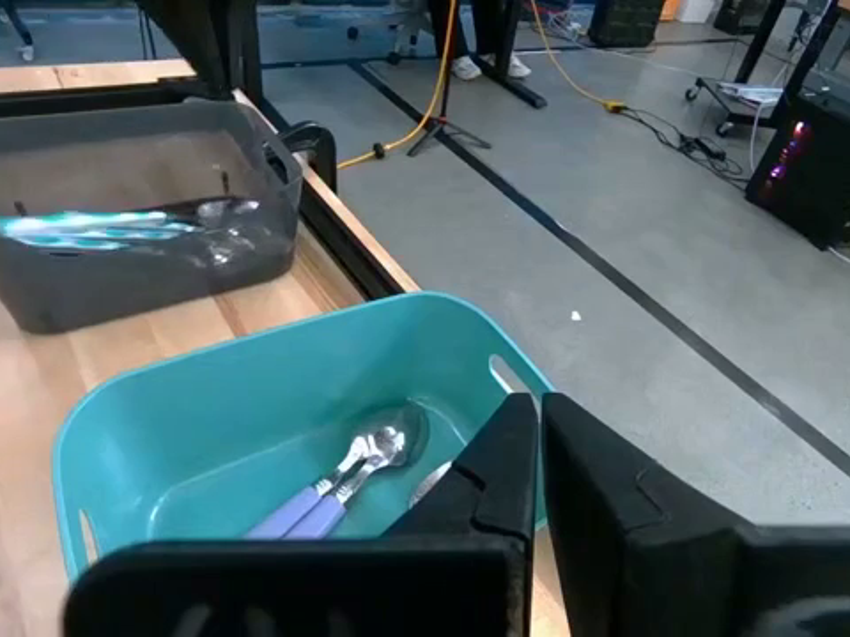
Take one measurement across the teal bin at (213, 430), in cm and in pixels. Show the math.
Real size ~ 20.8 cm
Edges: (56, 502), (540, 375)
Size in pixels = sqrt((540 - 56)**2 + (502 - 375)**2) = 500 px
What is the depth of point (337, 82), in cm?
289.5
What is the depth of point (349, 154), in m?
2.357
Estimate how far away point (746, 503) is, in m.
1.409
